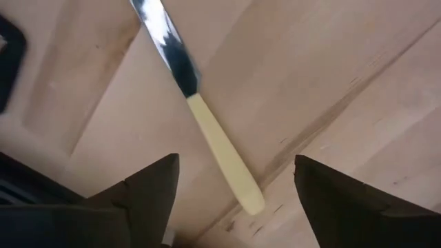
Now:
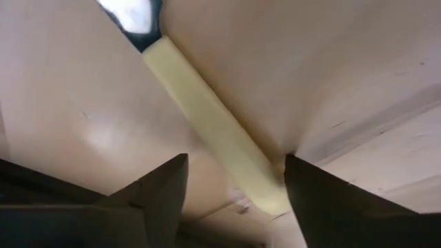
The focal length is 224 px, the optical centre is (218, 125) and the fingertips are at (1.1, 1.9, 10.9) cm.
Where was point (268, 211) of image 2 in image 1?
[250, 212]
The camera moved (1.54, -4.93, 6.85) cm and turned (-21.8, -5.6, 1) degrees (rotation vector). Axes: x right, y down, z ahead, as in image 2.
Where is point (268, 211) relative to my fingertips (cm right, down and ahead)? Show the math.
Same point in image 1: (250, 212)
Lens distortion: small
Without the rotation = (250, 212) rotated by (21.8, 5.6, -1) degrees = (271, 123)
Disparity in y = 123 - 211 = -88 px
Pixels from centre = 123 - 125 = -2 px
Depth = (focal length × move down - pixels from centre × move ahead) / disparity = (224 × (-4.93) - (-2) × 6.85) / (-88) = (-1104.32 - (-13.7)) / (-88) = -1090.62 / (-88) = 12.4 cm
Right of the camera = (x - centre x) × depth / focal length = (268 - 218) × 12.4 / 224 = 2.8 cm
Down from the camera = (y - centre y) × depth / focal length = (211 - 125) × 12.4 / 224 = 4.8 cm
Offset = (right, down, depth) - fingertips = (2.8, 4.8, 12.4) - (1.1, 1.9, 10.9) = (1.7, 2.9, 1.5) cm
Between the fingers? no
